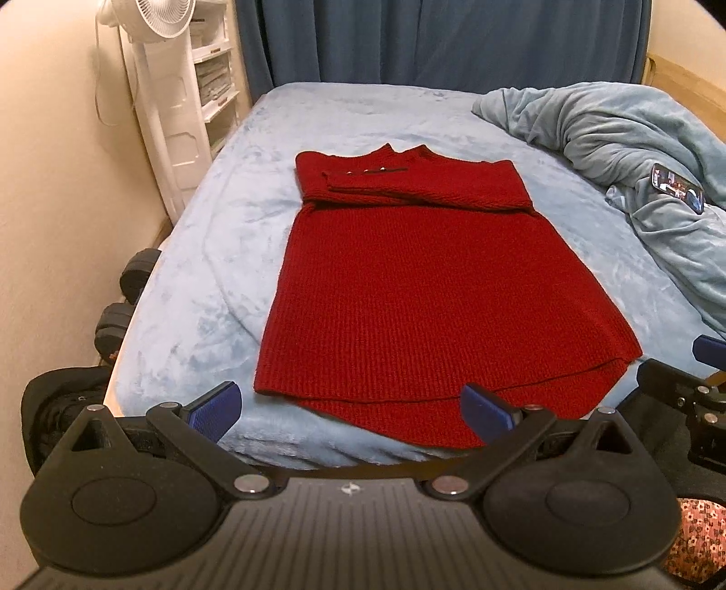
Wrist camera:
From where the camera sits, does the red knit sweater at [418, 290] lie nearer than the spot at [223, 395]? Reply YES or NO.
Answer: NO
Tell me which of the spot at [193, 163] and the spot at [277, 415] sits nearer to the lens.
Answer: the spot at [277, 415]
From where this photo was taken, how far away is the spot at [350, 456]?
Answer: 12.0 inches
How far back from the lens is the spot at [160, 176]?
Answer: 39.4 inches
